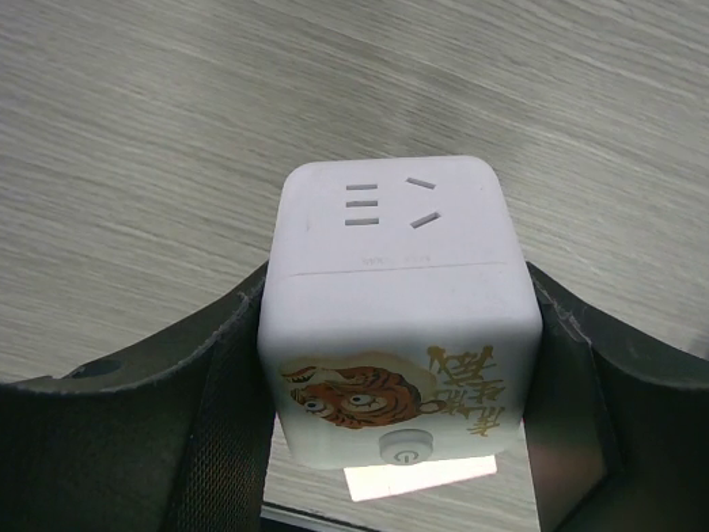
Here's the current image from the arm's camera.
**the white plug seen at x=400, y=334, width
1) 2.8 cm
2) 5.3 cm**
2) 5.3 cm

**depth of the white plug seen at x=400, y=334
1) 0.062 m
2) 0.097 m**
2) 0.097 m

